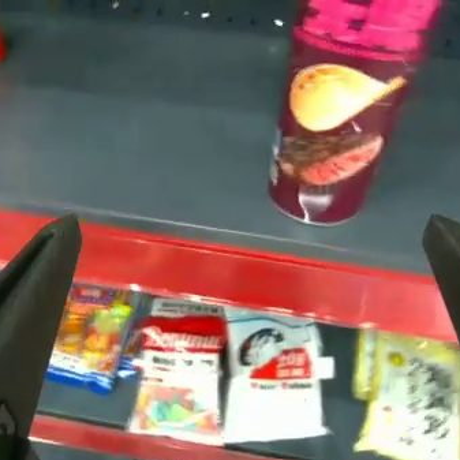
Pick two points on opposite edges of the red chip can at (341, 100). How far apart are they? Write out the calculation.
Physical size ~ 5.7 cm
Opposite edges: (289, 83), (393, 118)
Size in pixels = sqrt((393 - 289)**2 + (118 - 83)**2) = 110 px
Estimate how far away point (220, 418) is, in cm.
61.7
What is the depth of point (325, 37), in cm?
20.6
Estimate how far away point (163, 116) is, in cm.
36.5
